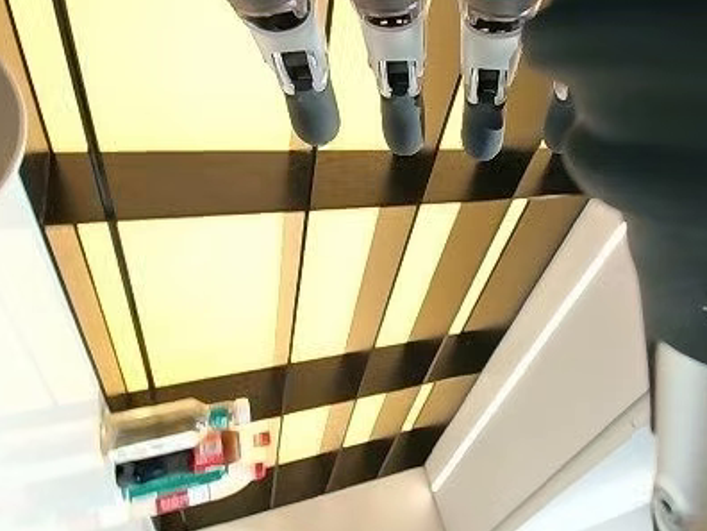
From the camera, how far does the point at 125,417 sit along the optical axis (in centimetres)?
91.4

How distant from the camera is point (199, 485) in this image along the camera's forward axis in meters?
1.029

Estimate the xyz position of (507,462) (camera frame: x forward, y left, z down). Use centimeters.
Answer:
(139.9, -39.7, 50.6)

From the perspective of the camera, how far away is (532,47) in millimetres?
65

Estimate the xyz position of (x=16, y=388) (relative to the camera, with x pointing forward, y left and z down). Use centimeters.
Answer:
(54.6, 28.8, 10.7)

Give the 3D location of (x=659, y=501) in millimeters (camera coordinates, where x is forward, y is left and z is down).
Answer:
(90, -52, 41)

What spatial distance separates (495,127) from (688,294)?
13.6 cm

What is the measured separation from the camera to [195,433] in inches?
35.85

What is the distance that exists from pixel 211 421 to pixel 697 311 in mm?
945

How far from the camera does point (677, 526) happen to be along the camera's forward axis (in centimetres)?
8.8

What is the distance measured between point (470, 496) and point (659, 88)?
1.751 metres

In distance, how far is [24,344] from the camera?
1.981 ft

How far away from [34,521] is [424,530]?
147.8 cm

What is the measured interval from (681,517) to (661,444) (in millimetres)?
14

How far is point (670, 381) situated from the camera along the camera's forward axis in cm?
7.5

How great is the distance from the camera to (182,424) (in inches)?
35.93

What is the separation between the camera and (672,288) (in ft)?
0.217
